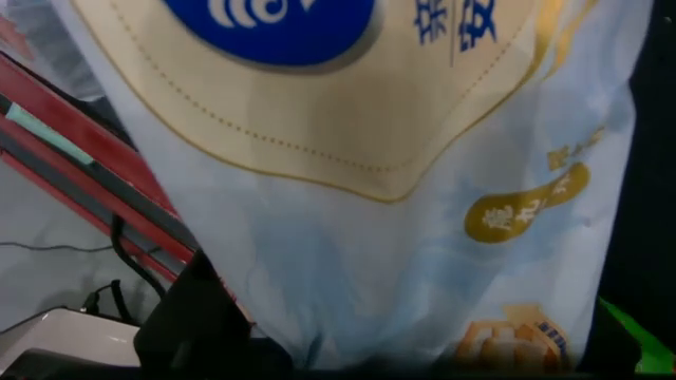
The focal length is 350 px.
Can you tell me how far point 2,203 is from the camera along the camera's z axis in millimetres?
1065

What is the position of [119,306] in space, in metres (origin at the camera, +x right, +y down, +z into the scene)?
(-0.619, 0.330, 0.970)

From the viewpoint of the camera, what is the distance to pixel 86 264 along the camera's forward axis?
3.553 feet

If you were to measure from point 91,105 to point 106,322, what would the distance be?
79.4 cm

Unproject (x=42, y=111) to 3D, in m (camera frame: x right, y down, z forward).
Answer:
(-0.257, -0.069, 0.297)

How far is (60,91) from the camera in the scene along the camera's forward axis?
0.287 metres

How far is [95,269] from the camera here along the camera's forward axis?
1084 mm

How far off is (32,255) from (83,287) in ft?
0.598

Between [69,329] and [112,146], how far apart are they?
2.589 ft

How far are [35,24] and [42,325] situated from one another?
87.3 centimetres

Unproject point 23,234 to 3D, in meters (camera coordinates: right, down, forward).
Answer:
(-0.973, 0.137, 1.055)

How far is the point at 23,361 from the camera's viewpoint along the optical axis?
75.6 cm

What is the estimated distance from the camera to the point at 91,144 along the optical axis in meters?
0.304

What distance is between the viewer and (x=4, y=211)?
105.8 cm

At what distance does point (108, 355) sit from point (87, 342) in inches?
2.32

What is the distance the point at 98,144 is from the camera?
0.301 meters

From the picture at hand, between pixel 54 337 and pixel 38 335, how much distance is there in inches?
1.25

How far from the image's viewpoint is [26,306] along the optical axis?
0.960m
